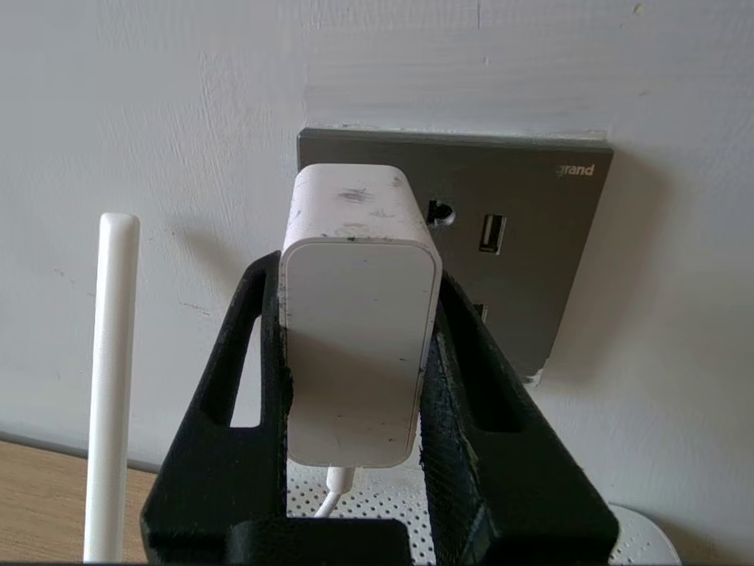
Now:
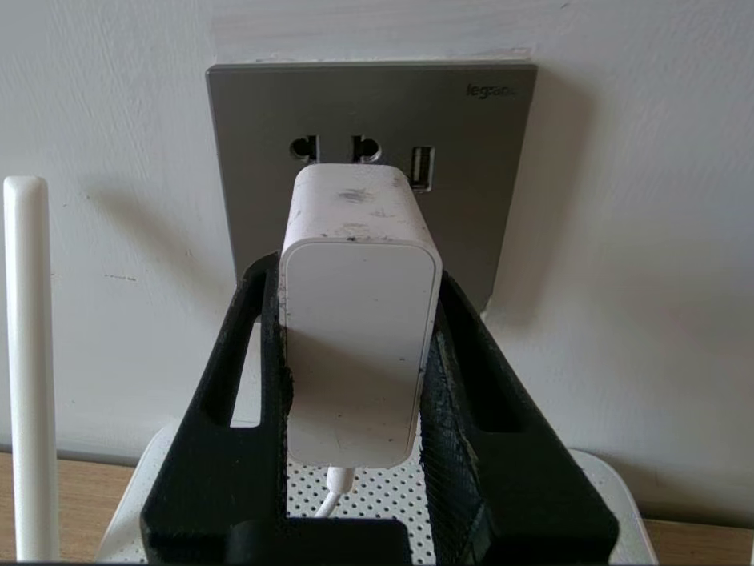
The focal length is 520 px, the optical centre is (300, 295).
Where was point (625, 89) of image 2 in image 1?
[699, 172]
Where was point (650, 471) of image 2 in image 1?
[705, 539]
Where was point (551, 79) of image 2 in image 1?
[627, 161]
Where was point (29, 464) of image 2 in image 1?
[102, 469]
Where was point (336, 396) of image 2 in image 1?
moved
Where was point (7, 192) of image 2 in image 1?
[104, 223]
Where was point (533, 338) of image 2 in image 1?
[588, 396]
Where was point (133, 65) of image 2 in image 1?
[228, 122]
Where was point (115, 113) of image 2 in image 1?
[206, 162]
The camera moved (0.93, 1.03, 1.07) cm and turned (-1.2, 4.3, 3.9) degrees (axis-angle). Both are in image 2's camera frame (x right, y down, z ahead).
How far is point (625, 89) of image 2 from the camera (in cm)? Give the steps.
In image 1: (699, 172)
Lens distortion: small
Corrected for the turn = (699, 172) rotated by (1.2, -4.3, -3.9) degrees = (633, 143)
Shift in y = 143 - 89 = 54 px
Pixels from centre = 143 - 295 = -152 px
Depth = (focal length * move down - pixels from centre * move ahead) / shift = (520 * 1.03 - (-152) * 1.07) / 54 = (535.6 - (-162.64)) / 54 = 698.24 / 54 = 12.9 cm
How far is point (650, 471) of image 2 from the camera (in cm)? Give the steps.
In image 1: (705, 539)
Lens distortion: small
Corrected for the turn = (705, 539) rotated by (1.2, -4.3, -3.9) degrees = (657, 488)
Shift in y = 488 - 471 = 17 px
Pixels from centre = 488 - 295 = 193 px
Depth = (focal length * move down - pixels from centre * move ahead) / shift = (520 * 1.03 - 193 * 1.07) / 17 = (535.6 - 206.51) / 17 = 329.09 / 17 = 19.4 cm
